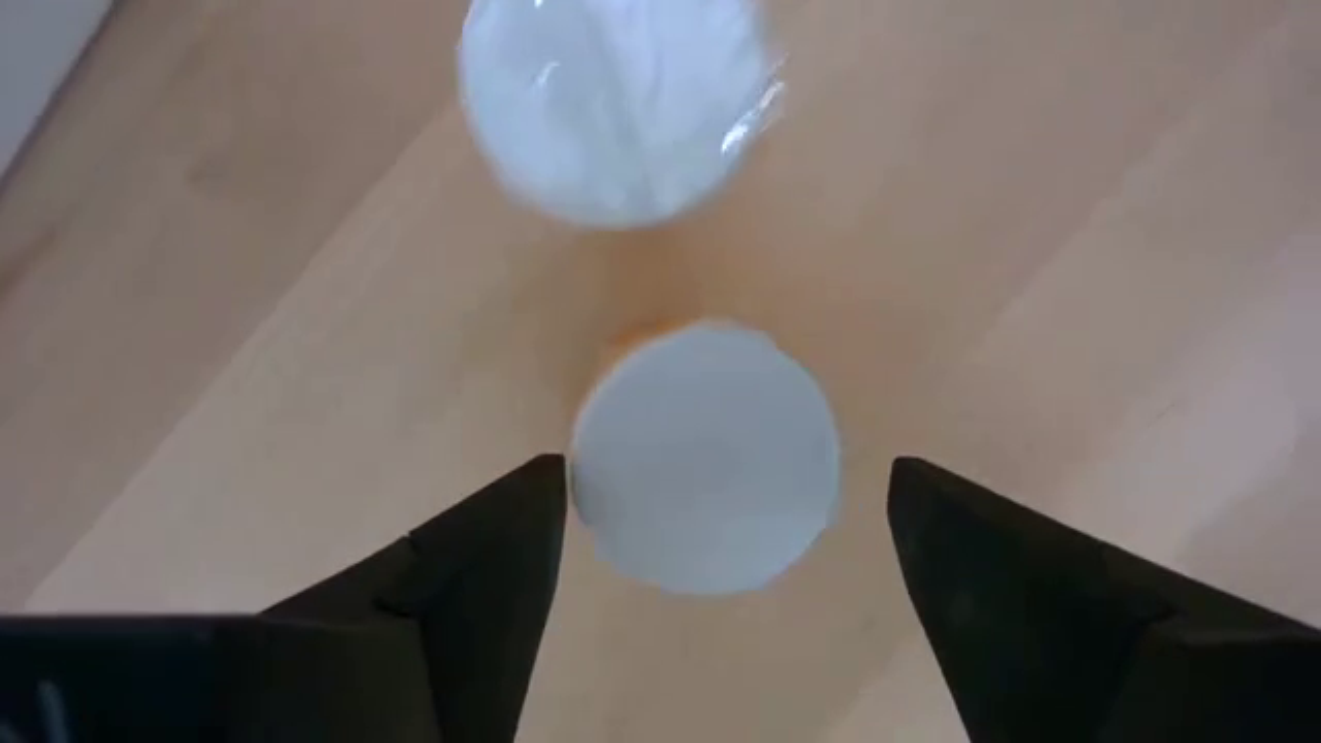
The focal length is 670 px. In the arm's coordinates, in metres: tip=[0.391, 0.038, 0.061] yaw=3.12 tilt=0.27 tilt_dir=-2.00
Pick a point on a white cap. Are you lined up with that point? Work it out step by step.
White cap: pixel (704, 457)
Going straight down, the gripper lands at: (728, 494)
Gap right in the picture: about -0.004 m
Gap up in the picture: about 0.007 m
Picture right, in the arm's axes = (cos(yaw), sin(yaw)) = (cos(3.12), sin(3.12)) = (-1.000, 0.022)
Picture up, in the arm's axes = (-sin(yaw), cos(yaw)) = (-0.022, -1.000)
Move = gap right * picture right + gap up * picture up = -0.004 * (-1.000, 0.022) + 0.007 * (-0.022, -1.000) = (0.004, -0.007) m
Goal = tip + move = (0.391, 0.038) + (0.004, -0.007) = (0.395, 0.031) m
Length of the move = sqrt(0.004^2 + (-0.007)^2) = 0.008 m
Lined up (within 0.02 m)? 0.008 < 0.02, so yes
